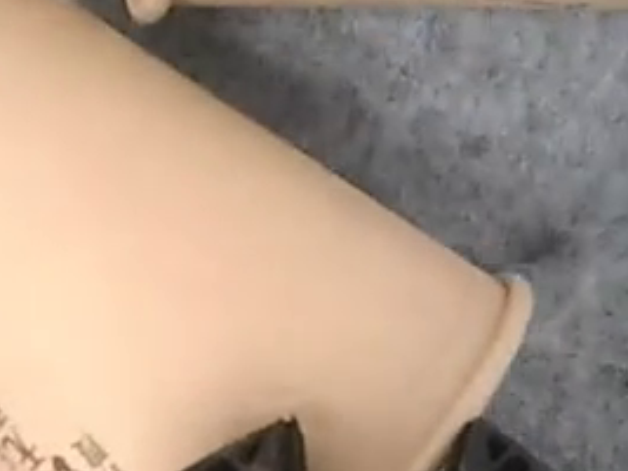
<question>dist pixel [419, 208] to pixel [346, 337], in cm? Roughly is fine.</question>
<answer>6 cm</answer>
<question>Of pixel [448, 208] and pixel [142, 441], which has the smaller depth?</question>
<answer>pixel [142, 441]</answer>
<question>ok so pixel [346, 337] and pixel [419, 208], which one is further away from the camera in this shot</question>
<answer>pixel [419, 208]</answer>
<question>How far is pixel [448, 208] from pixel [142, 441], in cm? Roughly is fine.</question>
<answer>8 cm</answer>
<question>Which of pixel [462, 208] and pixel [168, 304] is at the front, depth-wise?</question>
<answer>pixel [168, 304]</answer>
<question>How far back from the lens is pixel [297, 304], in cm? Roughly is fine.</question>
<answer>13 cm</answer>
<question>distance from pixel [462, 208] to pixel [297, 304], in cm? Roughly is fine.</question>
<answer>6 cm</answer>
